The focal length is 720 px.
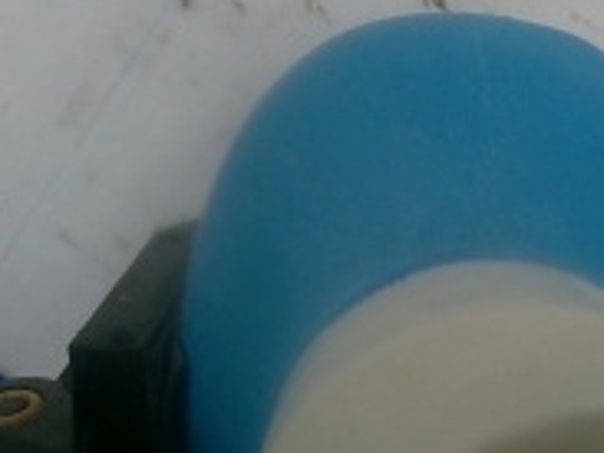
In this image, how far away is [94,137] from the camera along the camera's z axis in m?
0.24

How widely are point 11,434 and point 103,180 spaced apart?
0.18 m

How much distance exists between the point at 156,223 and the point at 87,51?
0.06 meters

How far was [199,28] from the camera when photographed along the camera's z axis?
0.23 m

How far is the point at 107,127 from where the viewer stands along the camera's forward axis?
241mm

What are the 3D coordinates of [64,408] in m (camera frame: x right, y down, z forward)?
(-0.024, 0.018, 0.074)

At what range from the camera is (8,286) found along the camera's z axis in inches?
9.94

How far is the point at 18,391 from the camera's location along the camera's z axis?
3.03 inches

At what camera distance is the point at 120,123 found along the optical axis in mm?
240

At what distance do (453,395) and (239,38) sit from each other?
194mm

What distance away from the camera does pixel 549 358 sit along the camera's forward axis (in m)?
0.06

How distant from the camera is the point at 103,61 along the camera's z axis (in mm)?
237

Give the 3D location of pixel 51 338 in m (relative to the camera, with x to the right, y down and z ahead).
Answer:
(-0.086, 0.039, 0.254)

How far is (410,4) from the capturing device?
0.740 ft

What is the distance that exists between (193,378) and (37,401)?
0.02 meters

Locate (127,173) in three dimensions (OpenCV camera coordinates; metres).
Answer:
(-0.058, -0.018, 0.243)

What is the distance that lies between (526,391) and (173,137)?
7.80 inches
